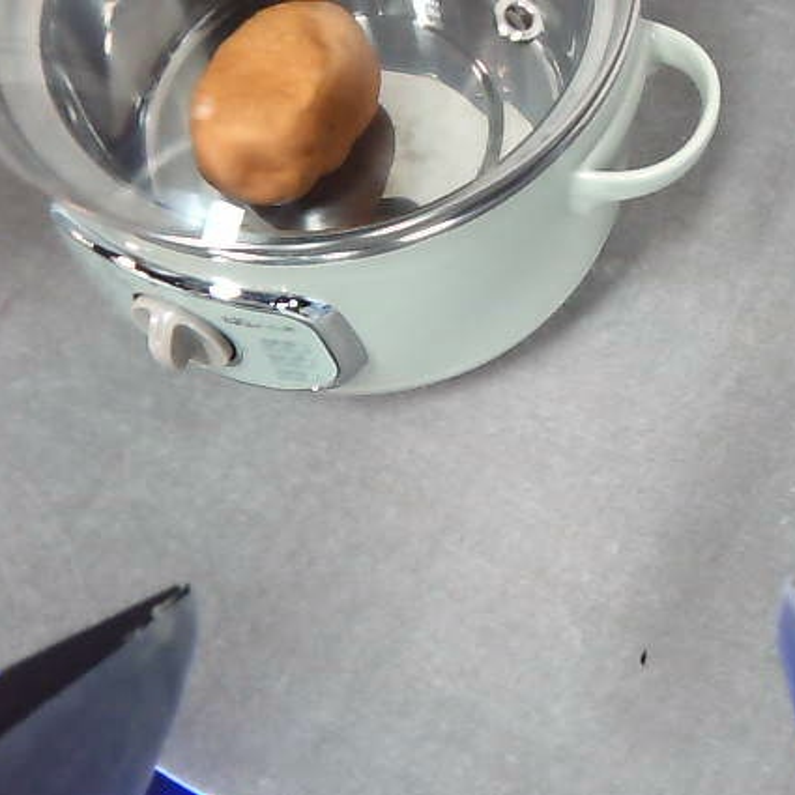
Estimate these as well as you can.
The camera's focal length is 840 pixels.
**What's the lateral misalignment of the orange-brown potato at column 285, row 103 relative to the jaws? Answer in inches. Use signs: + is right.**
-3.2

**If I want the fingers aimed exactly at the pot at column 472, row 206, how do I shift them without going forward? Answer in inches. Use signs: + is right and up.**
-0.4, 1.8

**Is the gripper to the left of the lid at column 75, row 85 in the image? Answer yes or no.**
No.

